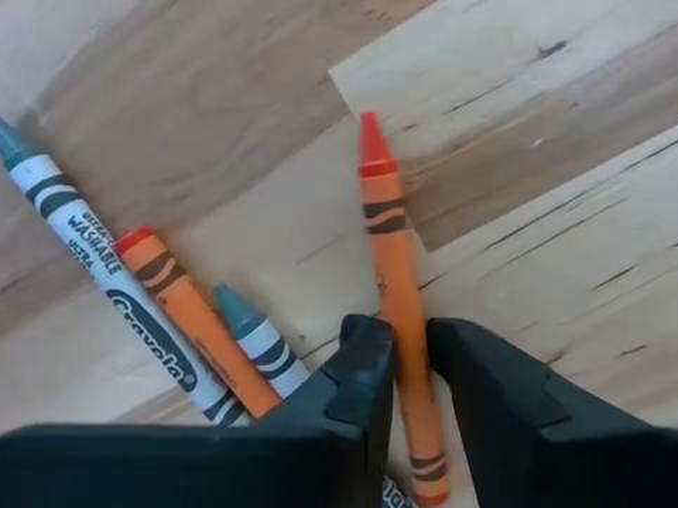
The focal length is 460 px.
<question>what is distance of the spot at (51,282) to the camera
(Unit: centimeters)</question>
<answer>10.5 cm.</answer>
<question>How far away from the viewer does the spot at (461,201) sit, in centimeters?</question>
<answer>8.5 cm.</answer>
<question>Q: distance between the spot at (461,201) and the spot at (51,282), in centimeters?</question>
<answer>8.9 cm.</answer>
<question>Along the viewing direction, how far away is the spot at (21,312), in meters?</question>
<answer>0.108 m.</answer>
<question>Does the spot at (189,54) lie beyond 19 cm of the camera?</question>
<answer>No.</answer>
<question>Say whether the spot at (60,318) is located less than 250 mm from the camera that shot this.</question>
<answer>Yes.</answer>
